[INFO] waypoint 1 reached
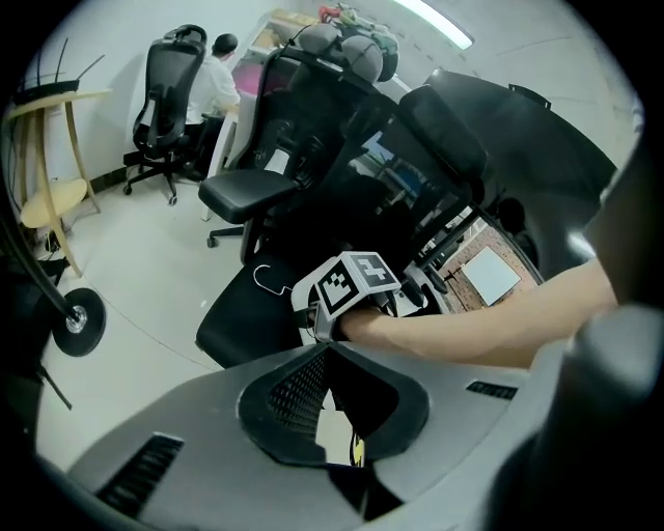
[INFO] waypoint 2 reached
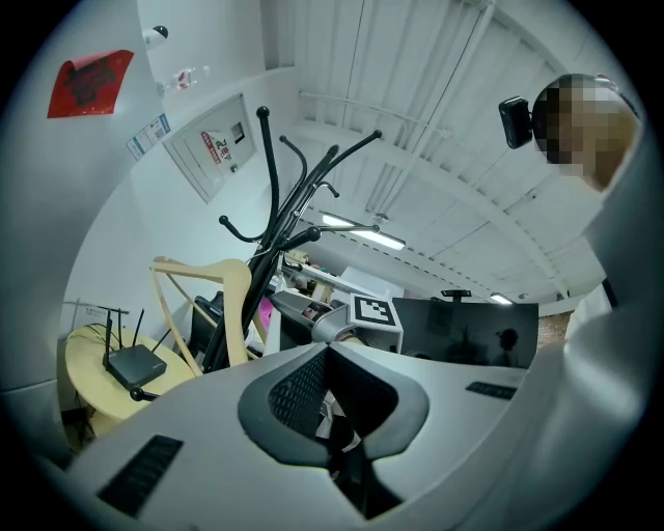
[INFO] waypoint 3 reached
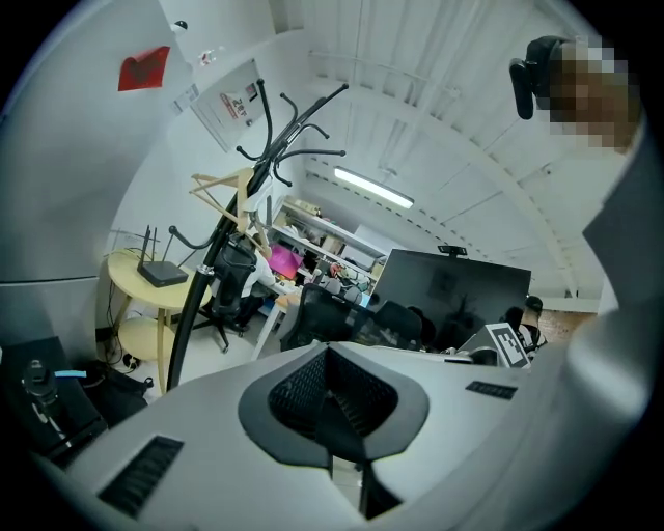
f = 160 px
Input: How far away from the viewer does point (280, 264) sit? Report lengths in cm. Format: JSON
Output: {"estimate_cm": 211.7}
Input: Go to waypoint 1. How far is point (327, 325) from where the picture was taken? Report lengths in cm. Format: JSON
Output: {"estimate_cm": 19.7}
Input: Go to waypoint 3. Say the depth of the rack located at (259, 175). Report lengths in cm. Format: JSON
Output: {"estimate_cm": 41.7}
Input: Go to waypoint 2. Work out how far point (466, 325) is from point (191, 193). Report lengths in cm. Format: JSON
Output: {"estimate_cm": 195.8}
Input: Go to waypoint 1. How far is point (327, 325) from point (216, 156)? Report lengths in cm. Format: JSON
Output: {"estimate_cm": 103.2}
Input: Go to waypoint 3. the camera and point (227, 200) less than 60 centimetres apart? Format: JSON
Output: {"estimate": false}
